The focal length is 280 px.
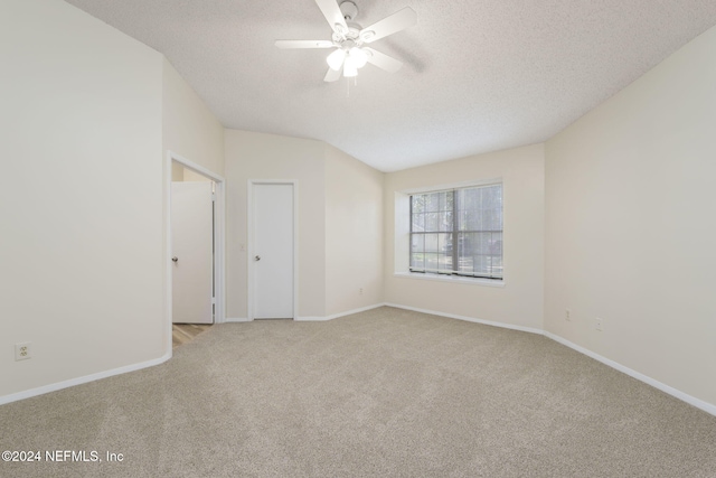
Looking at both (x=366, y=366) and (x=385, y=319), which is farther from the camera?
(x=385, y=319)

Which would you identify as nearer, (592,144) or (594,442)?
(594,442)

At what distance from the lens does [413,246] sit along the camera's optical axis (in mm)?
5430

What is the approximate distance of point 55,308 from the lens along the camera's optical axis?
7.05 feet

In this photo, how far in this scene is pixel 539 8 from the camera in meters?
1.78

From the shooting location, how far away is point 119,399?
2041mm

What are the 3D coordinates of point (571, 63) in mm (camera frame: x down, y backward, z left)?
(-1374, -2227, -1667)

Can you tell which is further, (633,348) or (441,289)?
(441,289)

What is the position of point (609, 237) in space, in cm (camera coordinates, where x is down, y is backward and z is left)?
(-1, -273, -241)

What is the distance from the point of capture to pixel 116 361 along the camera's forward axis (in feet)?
7.98

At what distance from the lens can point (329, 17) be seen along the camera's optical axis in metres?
1.72

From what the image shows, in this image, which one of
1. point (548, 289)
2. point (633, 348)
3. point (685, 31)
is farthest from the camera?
point (548, 289)

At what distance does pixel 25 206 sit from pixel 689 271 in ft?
15.6

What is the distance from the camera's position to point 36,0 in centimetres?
206

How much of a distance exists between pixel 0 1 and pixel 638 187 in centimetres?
497

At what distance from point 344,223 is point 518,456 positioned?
354cm

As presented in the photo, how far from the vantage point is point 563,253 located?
3.35 m

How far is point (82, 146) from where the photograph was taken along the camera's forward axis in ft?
7.43

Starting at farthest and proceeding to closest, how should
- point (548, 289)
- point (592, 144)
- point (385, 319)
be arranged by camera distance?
point (385, 319)
point (548, 289)
point (592, 144)

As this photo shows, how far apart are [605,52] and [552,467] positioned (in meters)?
2.74

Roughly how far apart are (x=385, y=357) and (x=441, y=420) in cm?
108

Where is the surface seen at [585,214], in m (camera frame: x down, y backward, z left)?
(-0.26, -3.01, -2.41)

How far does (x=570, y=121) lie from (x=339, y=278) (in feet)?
11.5
